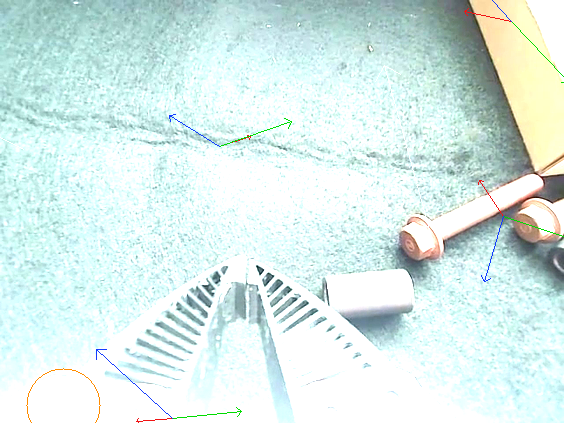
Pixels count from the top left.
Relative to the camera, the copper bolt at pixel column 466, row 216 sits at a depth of 6.5 in.
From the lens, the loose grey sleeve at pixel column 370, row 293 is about 5.7 in away.
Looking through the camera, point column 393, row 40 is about 8.6 in away.
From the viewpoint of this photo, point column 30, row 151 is 7.3 in away.
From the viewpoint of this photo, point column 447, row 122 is 7.7 in away.
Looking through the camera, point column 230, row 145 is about 7.4 in away.
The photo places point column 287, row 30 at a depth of 8.6 in.
